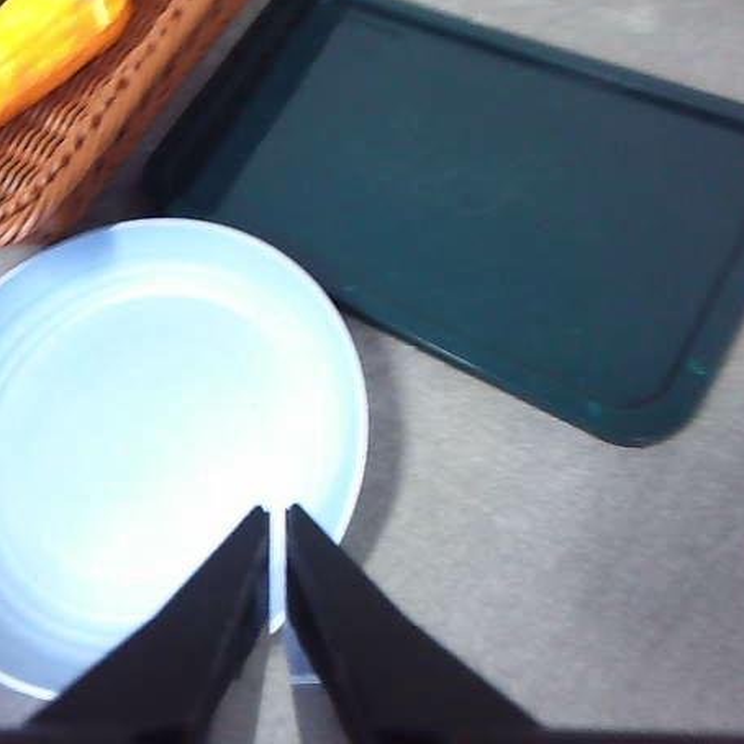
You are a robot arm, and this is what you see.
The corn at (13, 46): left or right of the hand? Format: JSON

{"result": "left"}

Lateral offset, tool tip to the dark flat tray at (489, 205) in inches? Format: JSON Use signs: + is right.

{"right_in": 3.7}

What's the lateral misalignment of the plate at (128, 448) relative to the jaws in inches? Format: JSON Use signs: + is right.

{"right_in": -2.5}

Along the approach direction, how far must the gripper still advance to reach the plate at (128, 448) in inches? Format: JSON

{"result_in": 7.0}

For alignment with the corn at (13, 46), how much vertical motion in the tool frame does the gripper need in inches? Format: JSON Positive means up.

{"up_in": 3.1}

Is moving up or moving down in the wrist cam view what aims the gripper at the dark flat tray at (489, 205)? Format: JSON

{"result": "up"}

